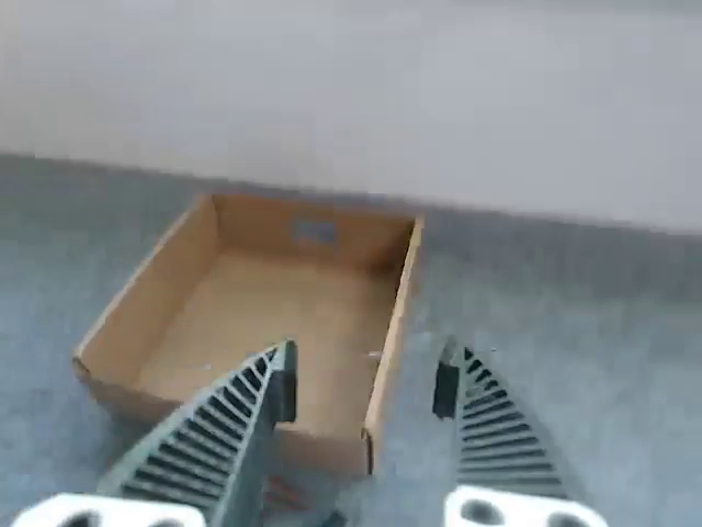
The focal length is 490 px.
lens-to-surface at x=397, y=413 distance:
0.33 metres.
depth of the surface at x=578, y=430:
0.32 metres.
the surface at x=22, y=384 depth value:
0.35 metres.
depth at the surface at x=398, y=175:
0.48 metres.
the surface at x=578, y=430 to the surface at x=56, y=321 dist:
0.40 metres.
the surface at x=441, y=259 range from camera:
0.44 metres.
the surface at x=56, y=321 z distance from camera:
0.40 metres.
